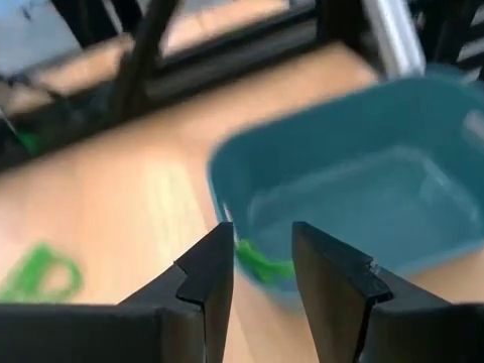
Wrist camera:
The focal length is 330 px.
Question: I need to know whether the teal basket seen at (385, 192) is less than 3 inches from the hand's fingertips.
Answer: Nope.

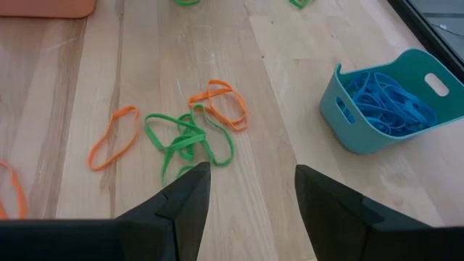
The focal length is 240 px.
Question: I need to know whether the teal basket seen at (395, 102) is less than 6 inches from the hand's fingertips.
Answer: Nope.

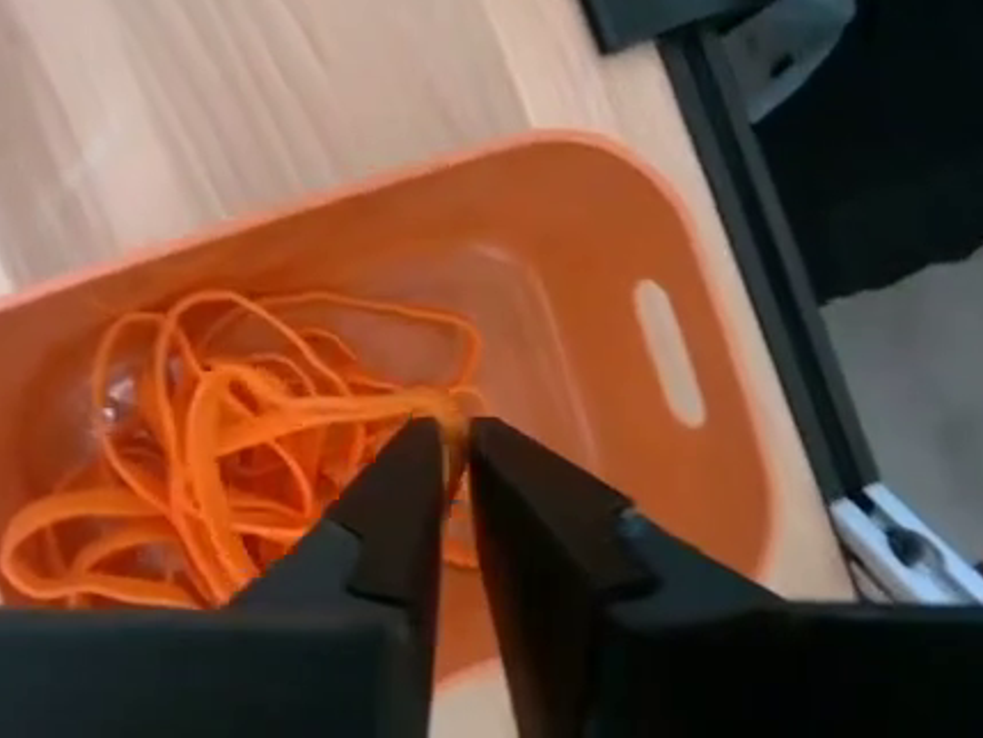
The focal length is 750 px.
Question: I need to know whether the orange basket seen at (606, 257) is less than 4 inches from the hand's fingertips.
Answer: Yep.

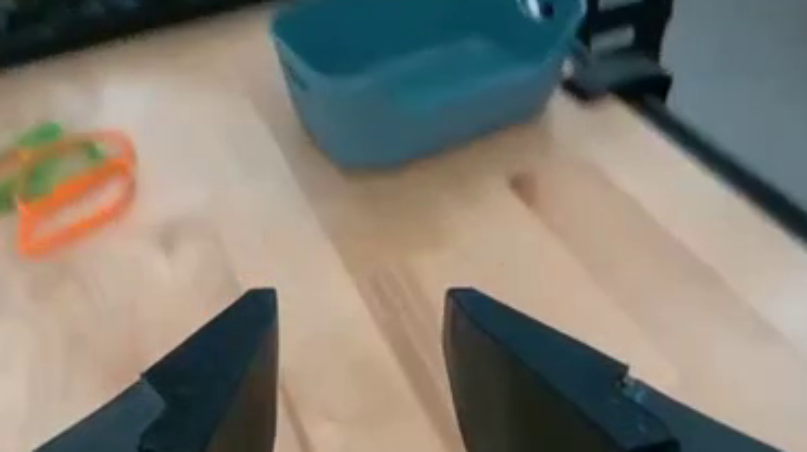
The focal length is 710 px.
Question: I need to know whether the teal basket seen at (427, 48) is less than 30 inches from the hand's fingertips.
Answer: Yep.

